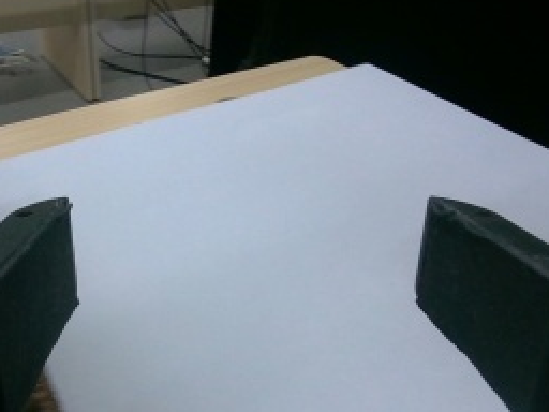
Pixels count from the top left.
- Estimate depth: the spot at pixel (457, 245).
- 9.2 centimeters.
- Which of the spot at pixel (455, 301) and the spot at pixel (429, 136) is the camera farther from?
- The spot at pixel (429, 136).
- what depth is the spot at pixel (294, 320) at
- 33.6 centimeters.
- From this vantage point, how far off is the spot at pixel (406, 316)?
- 36.0 centimeters.
- please estimate depth for the spot at pixel (153, 65)
- 213.5 centimeters.
- please estimate depth for the spot at pixel (438, 37)
- 114.4 centimeters.
- Straight-line distance, the spot at pixel (406, 316) to the spot at pixel (438, 37)?
- 96.2 centimeters.
- Distance, the spot at pixel (294, 320) to the spot at pixel (429, 136)?
- 34.5 centimeters.
